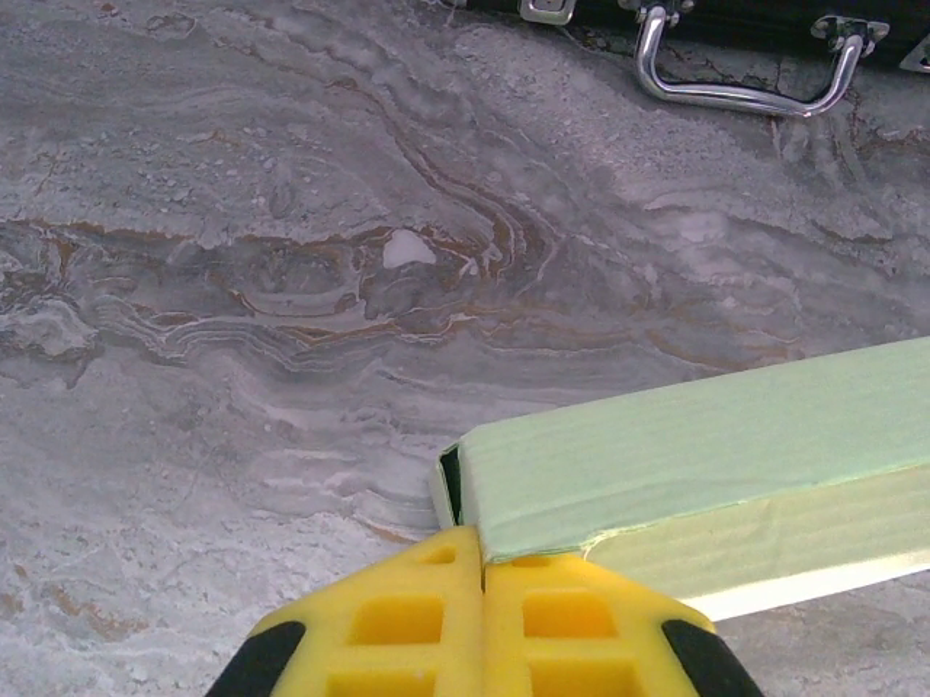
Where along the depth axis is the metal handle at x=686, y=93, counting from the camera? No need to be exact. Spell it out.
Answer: two hundred seventy millimetres
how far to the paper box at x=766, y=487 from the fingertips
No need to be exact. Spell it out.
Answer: forty-eight millimetres
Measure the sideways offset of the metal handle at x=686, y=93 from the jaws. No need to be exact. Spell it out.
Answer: right: ninety-eight millimetres
